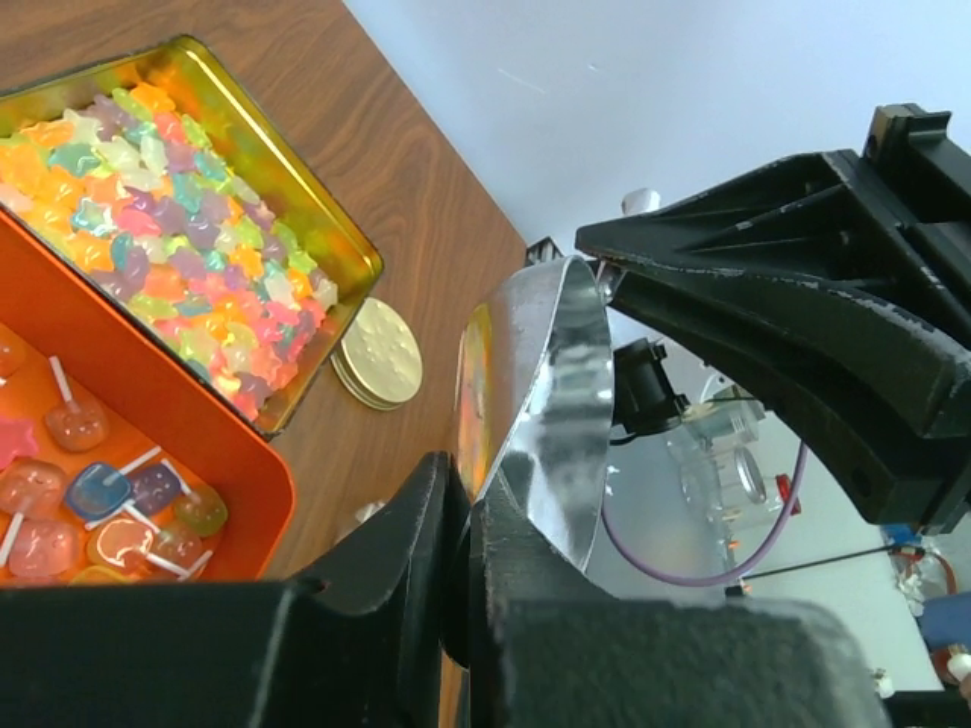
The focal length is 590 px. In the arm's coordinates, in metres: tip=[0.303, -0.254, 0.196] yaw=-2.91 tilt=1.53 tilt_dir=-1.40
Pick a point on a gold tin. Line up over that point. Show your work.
Gold tin: at (184, 67)
Spot straight below the gripper: (142, 595)
Error right in the image: about -0.084 m (measured in the arm's xy plane; from this camera angle, the point appears right of the landing spot)
Error up in the image: about 0.263 m
Image right, in the arm's axes = (cos(yaw), sin(yaw)) = (cos(-2.91), sin(-2.91)) = (-0.973, -0.230)
Image up, in the arm's axes = (-sin(yaw), cos(yaw)) = (0.230, -0.973)
Move = error right * image right + error up * image up = -0.084 * (-0.973, -0.230) + 0.263 * (0.230, -0.973) = (0.142, -0.237) m
New position = tip + move = (0.303, -0.254) + (0.142, -0.237) = (0.445, -0.491) m
Distance to move = sqrt(0.142^2 + (-0.237)^2) = 0.276 m
Lined up to begin with (within 0.02 m)? 0.276 >= 0.02, so no
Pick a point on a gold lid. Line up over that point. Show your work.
Gold lid: at (380, 363)
Spot straight below the gripper: (142, 595)
Error right in the image: about 0.108 m
Error up in the image: about 0.188 m
Image right, in the arm's axes = (cos(yaw), sin(yaw)) = (cos(-2.91), sin(-2.91)) = (-0.973, -0.230)
Image up, in the arm's axes = (-sin(yaw), cos(yaw)) = (0.230, -0.973)
Move = error right * image right + error up * image up = 0.108 * (-0.973, -0.230) + 0.188 * (0.230, -0.973) = (-0.062, -0.208) m
New position = tip + move = (0.303, -0.254) + (-0.062, -0.208) = (0.241, -0.462) m
Distance to move = sqrt((-0.062)^2 + (-0.208)^2) = 0.217 m
Lined up to begin with (within 0.02 m)? 0.217 >= 0.02, so no
